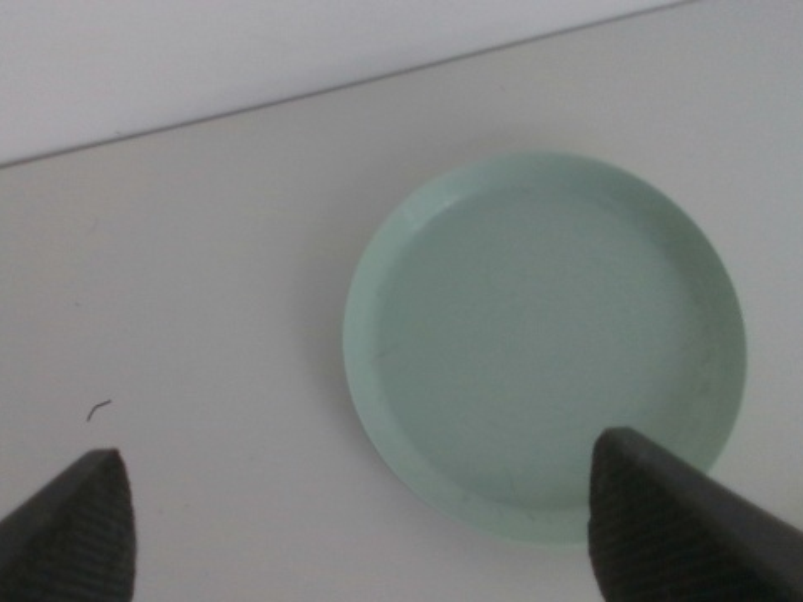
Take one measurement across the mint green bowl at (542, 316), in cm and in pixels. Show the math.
Actual span: about 19.4 cm
Edges: (372, 439), (708, 244)
Span in pixels = sqrt((708 - 372)^2 + (439 - 244)^2) = 388 px
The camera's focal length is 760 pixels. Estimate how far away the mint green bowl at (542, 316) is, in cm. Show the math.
Depth = focal length * actual span / span in pixels = 760 * 19.4 / 388 = 38.0 cm
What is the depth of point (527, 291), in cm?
39.6
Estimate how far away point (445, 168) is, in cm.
42.8
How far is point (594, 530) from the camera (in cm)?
11.9
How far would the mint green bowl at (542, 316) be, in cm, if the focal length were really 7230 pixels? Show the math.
Depth = focal length * actual span / span in pixels = 7230 * 19.4 / 388 = 361.5 cm
